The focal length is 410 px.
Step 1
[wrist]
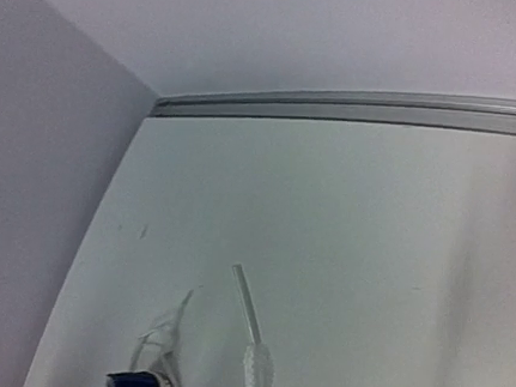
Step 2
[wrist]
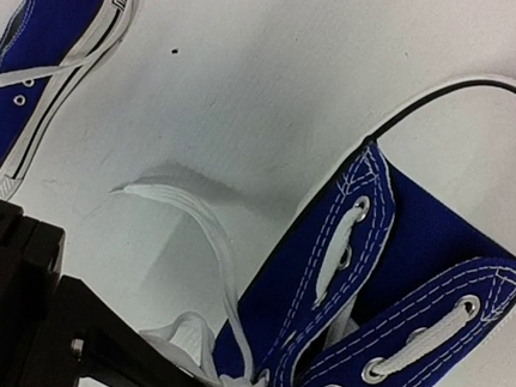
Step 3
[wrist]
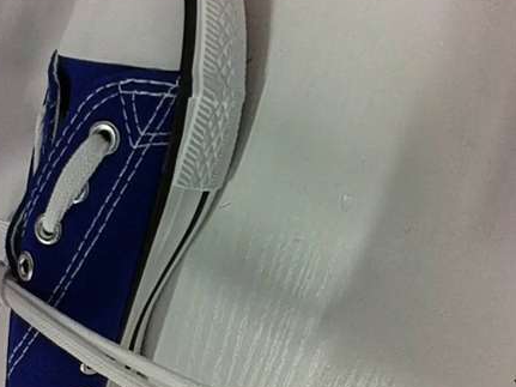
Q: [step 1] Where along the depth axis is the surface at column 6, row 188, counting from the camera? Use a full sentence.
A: The distance between the camera and the surface at column 6, row 188 comes out to 21.8 inches.
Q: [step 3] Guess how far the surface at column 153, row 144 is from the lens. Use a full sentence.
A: The camera sees the surface at column 153, row 144 at a depth of 4.5 inches.
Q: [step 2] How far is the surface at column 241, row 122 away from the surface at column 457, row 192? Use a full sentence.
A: The distance separating the surface at column 241, row 122 and the surface at column 457, row 192 is roughly 4.9 inches.
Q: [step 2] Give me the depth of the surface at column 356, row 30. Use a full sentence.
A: From where the picture was taken, the surface at column 356, row 30 is about 7.4 inches away.
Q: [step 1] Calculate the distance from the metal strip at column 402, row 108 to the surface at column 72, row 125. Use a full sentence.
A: The vector from the metal strip at column 402, row 108 to the surface at column 72, row 125 has a length of 19.8 inches.
